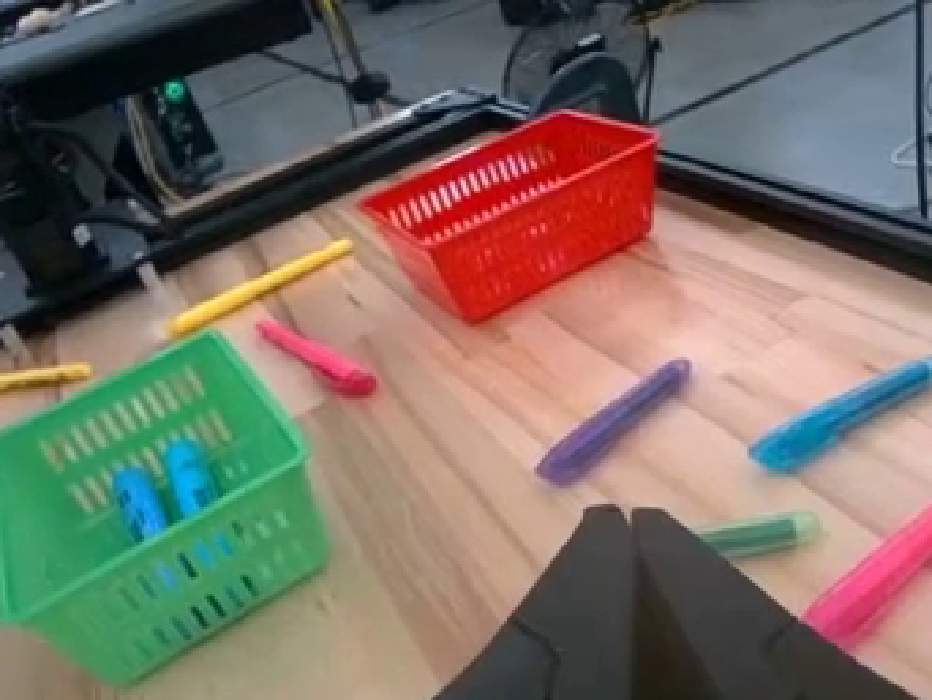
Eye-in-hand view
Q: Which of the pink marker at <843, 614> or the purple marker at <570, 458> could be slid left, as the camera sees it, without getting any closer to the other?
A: the purple marker
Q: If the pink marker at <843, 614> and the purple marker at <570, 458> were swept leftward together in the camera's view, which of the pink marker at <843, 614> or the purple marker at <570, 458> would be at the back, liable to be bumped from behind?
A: the pink marker
